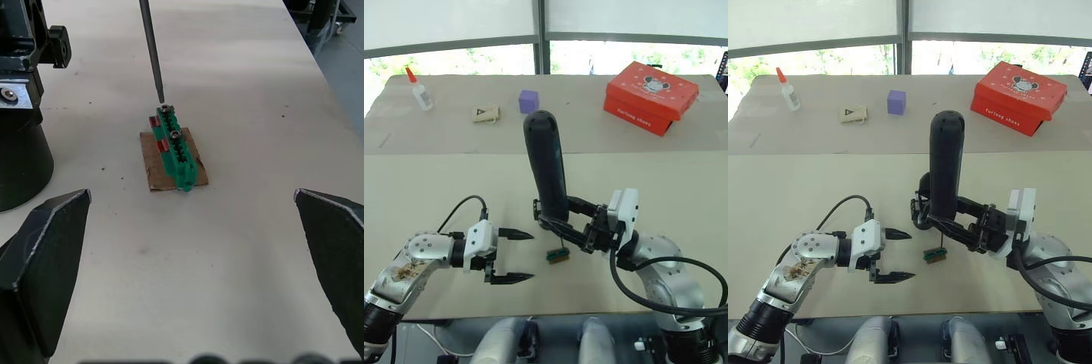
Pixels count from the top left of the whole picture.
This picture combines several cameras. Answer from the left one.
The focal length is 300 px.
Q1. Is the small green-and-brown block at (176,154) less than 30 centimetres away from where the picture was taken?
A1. yes

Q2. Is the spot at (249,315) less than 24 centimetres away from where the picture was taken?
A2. yes

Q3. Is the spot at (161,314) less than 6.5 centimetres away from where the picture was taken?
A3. no

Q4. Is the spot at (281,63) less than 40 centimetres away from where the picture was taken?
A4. yes

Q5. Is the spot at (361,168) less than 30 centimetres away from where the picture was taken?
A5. yes

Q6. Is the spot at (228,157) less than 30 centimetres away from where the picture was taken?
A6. yes

